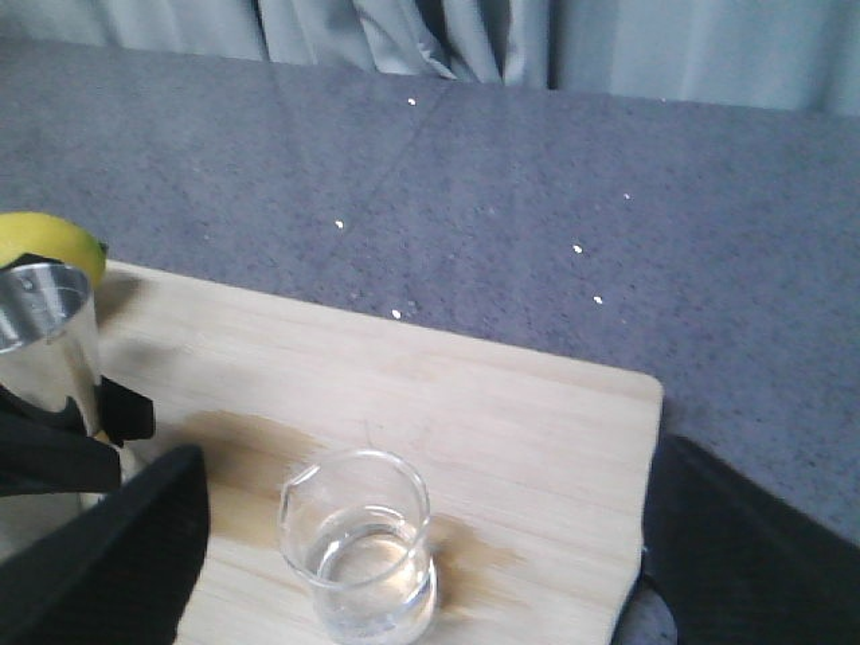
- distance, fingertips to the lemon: 0.313 m
